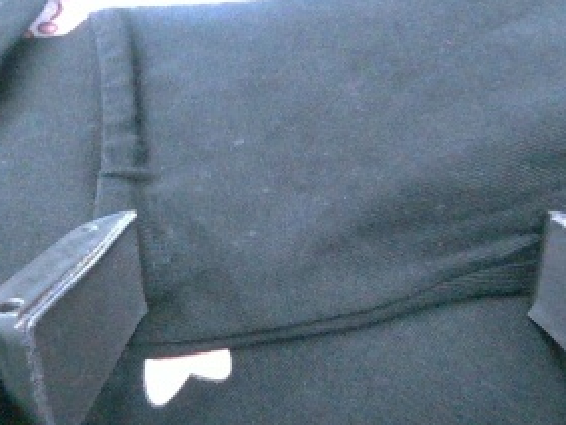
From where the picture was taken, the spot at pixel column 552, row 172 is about 0.09 meters away.
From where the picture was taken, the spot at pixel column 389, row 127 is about 0.10 meters away.
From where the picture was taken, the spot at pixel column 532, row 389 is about 0.08 meters away.
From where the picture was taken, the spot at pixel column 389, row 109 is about 0.11 meters away.
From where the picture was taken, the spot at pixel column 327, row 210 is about 0.10 meters away.
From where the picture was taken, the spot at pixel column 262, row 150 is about 0.11 meters away.
